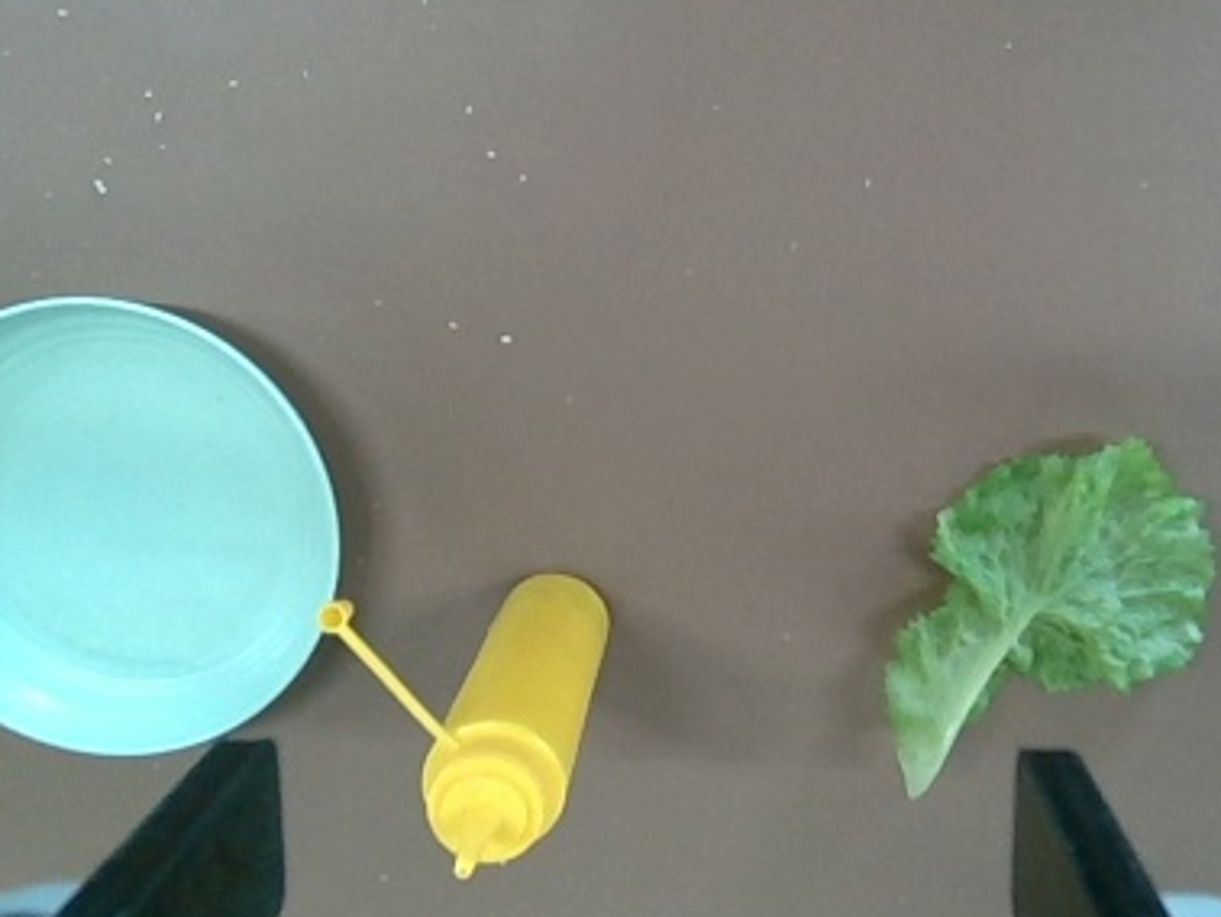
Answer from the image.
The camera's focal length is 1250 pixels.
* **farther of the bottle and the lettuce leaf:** The lettuce leaf.
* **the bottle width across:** 4.7 cm.
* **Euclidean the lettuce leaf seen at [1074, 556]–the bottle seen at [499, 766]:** 25.3 cm.
